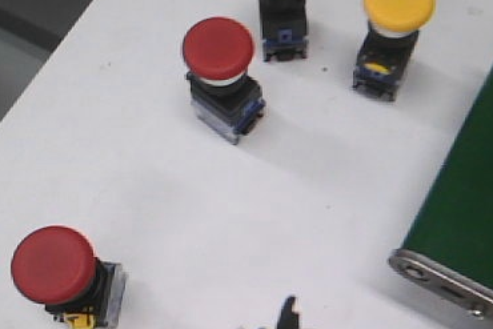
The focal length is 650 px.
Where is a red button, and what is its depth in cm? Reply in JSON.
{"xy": [52, 268], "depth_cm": 30.3}
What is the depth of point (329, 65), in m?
0.423
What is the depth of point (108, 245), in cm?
38.6
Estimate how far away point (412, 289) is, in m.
0.371
